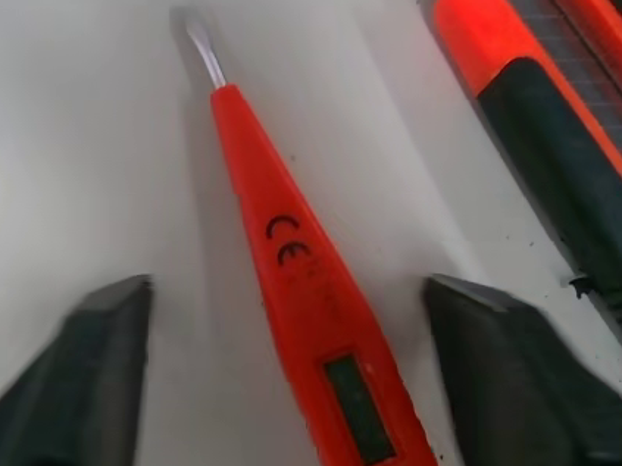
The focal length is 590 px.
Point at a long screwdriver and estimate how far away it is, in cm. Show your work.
Pixel: (368, 434)
Edges: (272, 329), (360, 293)
Size in pixels = sqrt((360 - 272)^2 + (329 - 293)^2) = 95 px
Actual size ≈ 1.5 cm
Depth = focal length * actual size / size in pixels = 590 * 1.5 / 95 = 9.3 cm
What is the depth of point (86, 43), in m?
0.109
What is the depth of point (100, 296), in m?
0.093
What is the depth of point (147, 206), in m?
0.103
